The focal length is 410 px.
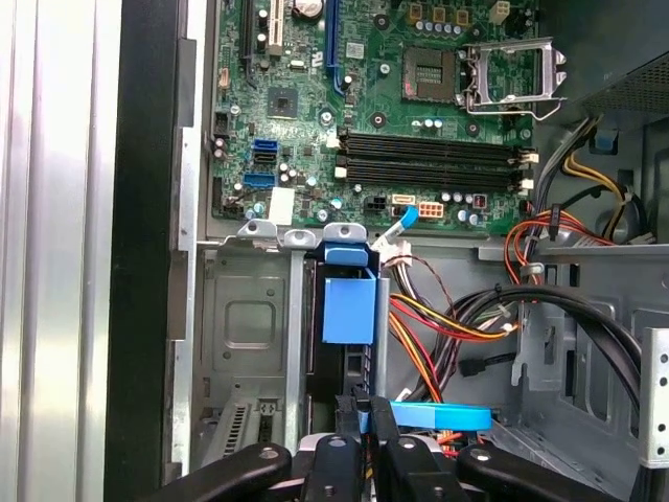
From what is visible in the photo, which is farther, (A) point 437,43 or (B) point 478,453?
(A) point 437,43

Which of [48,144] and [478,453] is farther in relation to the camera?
[48,144]

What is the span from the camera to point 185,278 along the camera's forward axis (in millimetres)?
151

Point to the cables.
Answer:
(460, 325)

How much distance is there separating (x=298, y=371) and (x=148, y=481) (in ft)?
0.211

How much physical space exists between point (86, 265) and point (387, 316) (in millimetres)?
245

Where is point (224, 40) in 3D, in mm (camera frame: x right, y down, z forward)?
(-82, -160, 303)

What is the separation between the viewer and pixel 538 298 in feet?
0.892

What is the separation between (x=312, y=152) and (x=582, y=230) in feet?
0.668

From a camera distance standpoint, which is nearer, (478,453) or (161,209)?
(478,453)

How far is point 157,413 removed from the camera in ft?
0.469

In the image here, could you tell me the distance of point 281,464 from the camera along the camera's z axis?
0.325 ft

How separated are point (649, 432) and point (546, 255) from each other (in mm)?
152

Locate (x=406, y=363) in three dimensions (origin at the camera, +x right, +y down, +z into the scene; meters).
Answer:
(0.057, 0.085, 0.328)

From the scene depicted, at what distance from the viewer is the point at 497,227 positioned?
0.328 metres

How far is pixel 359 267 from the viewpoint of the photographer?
170 millimetres

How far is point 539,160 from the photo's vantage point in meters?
0.341

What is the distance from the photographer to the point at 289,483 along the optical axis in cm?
10.0
